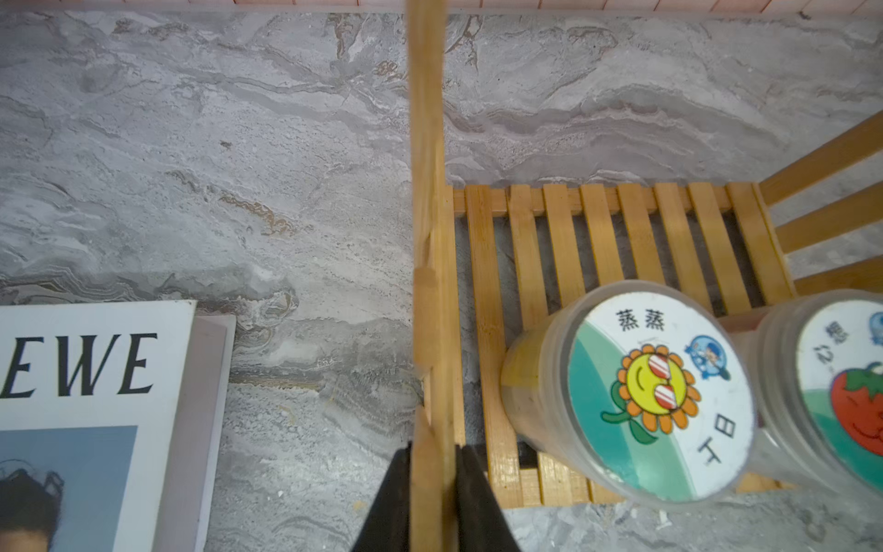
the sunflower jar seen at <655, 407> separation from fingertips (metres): 0.089
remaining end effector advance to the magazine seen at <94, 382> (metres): 0.069
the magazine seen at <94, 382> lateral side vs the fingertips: left
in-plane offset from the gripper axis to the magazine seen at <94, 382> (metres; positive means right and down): (-0.191, 0.038)
